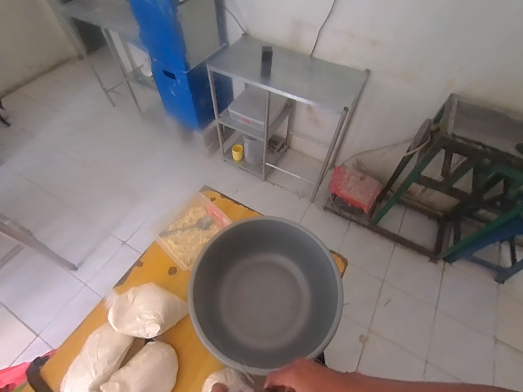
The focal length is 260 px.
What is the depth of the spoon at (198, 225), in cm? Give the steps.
Opposite edges: (160, 237), (212, 218)
Real size across the line of sight ≈ 17.8 cm
Size in the image = √((212 - 160)² + (237 - 218)²) = 55 px
Distance from the camera = focal length × real size / size in the image = 260 × 17.8 / 55 = 84.1 cm
